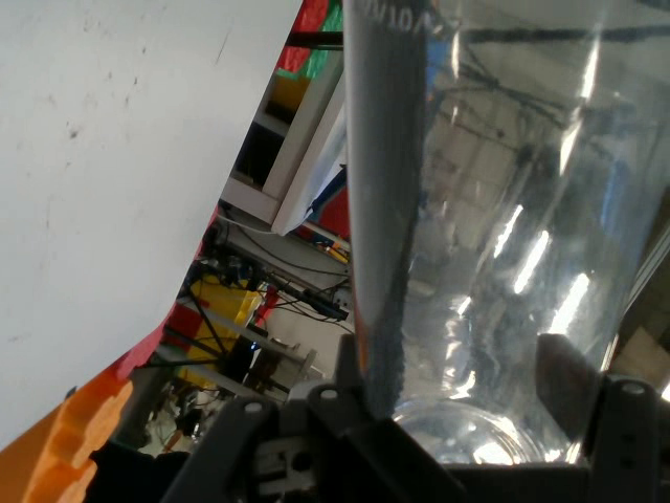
- Is pixel (x=46, y=308) in front of pixel (x=31, y=412), as seen from the camera?
A. No
B. Yes
- B
- distance from pixel (x=35, y=88) to pixel (x=46, y=308)?
A. 16.4 centimeters
B. 11.4 centimeters
- A
- Estimate the extra distance from the camera to pixel (x=293, y=202) compared with pixel (x=35, y=88).
A. 227.8 centimeters
B. 95.9 centimeters
C. 147.8 centimeters
- B
- Say which is more distant from the camera: pixel (x=154, y=154) or pixel (x=50, y=72).
A. pixel (x=50, y=72)
B. pixel (x=154, y=154)
- B
- Give me the depth of pixel (x=48, y=321).
A. 7.3 centimeters
B. 13.0 centimeters
C. 40.4 centimeters
D. 22.9 centimeters
- C
- Kindly provide the distance between pixel (x=293, y=202) and pixel (x=31, y=412).
A. 28.3 centimeters
B. 16.6 centimeters
C. 48.2 centimeters
D. 82.1 centimeters
- D
